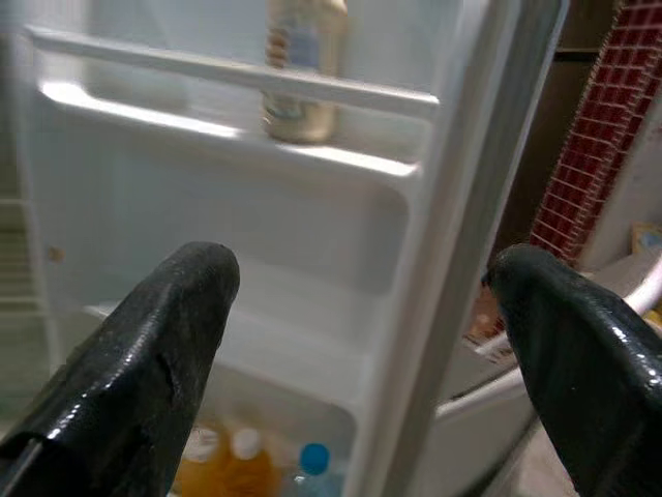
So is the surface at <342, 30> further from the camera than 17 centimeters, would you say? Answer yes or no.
yes
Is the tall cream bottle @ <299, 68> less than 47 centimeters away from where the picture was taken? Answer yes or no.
yes
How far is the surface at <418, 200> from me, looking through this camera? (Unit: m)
0.263 meters or so.
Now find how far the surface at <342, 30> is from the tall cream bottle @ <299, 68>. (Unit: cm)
Looks like 3.6 centimeters.
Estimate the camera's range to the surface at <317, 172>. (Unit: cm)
Roughly 30.6 centimeters from the viewpoint.
